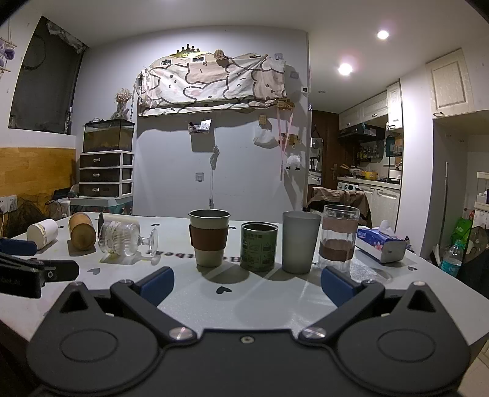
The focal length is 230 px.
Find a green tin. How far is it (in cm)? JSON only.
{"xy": [259, 236], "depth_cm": 41.6}
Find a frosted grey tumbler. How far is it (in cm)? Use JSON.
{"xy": [301, 226], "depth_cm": 40.1}
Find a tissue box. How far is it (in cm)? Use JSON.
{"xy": [386, 248], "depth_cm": 45.0}
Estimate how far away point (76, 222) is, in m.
0.422
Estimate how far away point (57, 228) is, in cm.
45.3
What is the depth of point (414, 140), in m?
1.523
